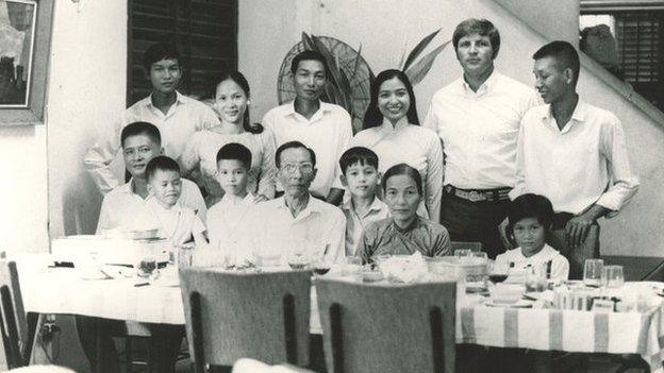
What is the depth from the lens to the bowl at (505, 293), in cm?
403.5
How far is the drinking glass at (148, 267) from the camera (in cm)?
470.7
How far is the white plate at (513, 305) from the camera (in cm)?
396.7
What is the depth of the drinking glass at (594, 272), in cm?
435.5
